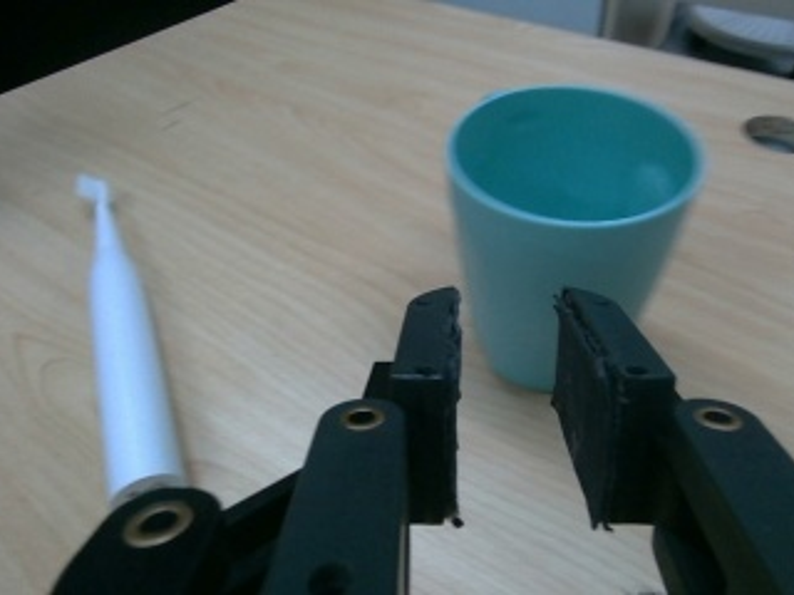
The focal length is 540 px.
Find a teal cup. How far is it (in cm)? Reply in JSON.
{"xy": [571, 224], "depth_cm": 15.8}
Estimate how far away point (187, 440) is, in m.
0.223
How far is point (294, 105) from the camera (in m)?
0.415
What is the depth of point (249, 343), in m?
0.258
